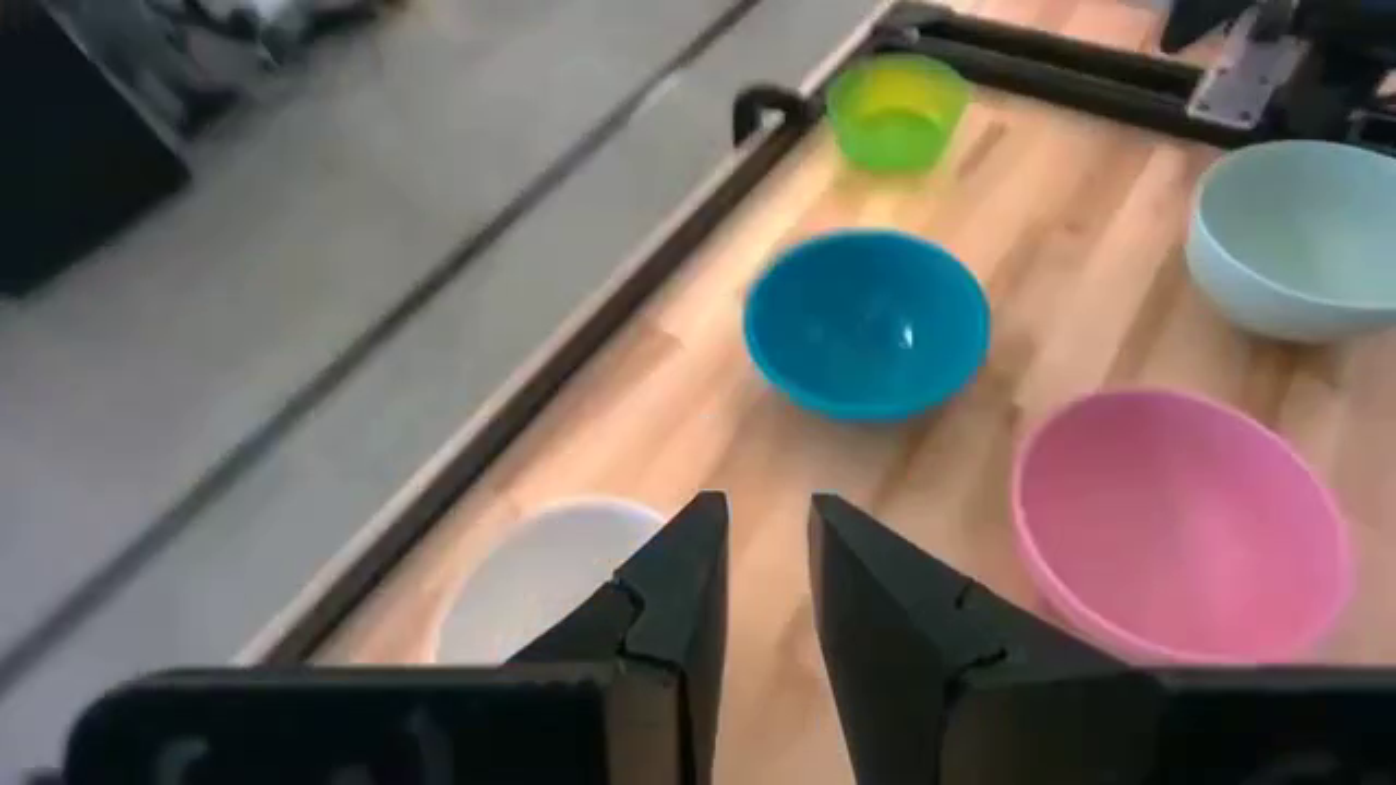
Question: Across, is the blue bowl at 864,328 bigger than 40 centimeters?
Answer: No.

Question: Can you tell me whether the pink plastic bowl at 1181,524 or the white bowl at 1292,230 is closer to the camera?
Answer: The pink plastic bowl is closer to the camera.

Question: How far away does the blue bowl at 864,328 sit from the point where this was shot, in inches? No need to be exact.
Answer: Around 20 inches.

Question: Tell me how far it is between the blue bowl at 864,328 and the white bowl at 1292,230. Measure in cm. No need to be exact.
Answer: Looks like 30 centimeters.

